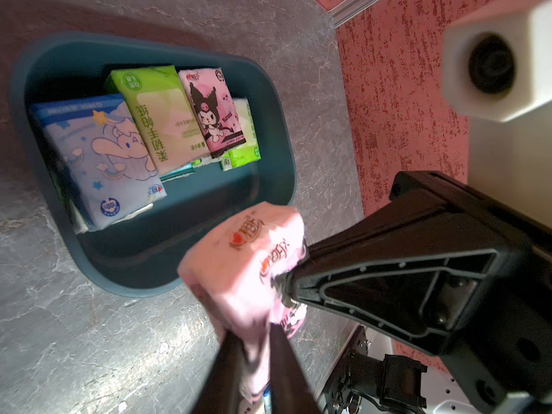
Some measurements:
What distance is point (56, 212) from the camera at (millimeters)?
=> 114mm
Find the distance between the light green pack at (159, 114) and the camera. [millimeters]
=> 170mm
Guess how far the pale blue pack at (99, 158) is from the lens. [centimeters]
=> 13.4cm
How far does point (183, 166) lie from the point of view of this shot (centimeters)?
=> 18.7cm
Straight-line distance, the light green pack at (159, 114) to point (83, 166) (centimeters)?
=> 6.6cm
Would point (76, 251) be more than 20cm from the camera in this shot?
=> no
